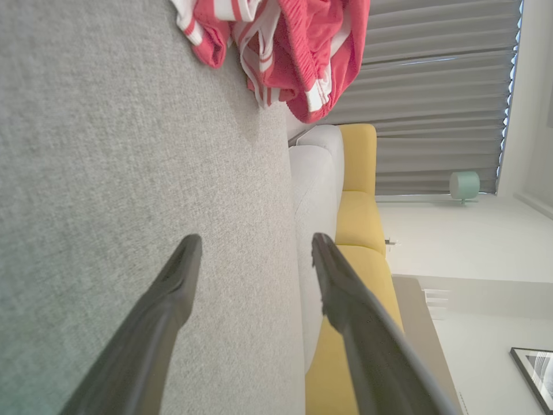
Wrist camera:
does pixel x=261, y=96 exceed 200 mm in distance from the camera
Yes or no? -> Yes
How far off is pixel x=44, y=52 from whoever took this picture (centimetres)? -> I'd say 8.1 cm.
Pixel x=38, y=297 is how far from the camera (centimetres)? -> About 8.0 cm from the camera.
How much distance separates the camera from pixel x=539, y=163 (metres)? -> 3.144 m.
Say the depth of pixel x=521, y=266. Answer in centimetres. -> 200.8 cm or so.
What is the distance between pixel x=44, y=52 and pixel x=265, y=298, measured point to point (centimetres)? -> Just about 22.8 cm.
